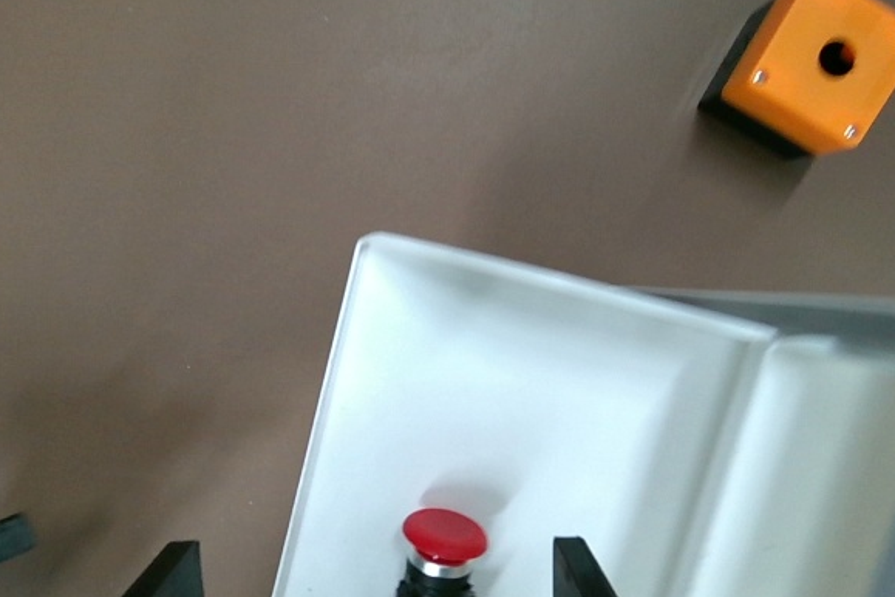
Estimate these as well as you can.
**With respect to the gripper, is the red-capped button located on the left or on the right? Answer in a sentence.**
Aligning the TCP with the red-capped button requires a shift to the right.

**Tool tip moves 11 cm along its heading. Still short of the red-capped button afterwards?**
no

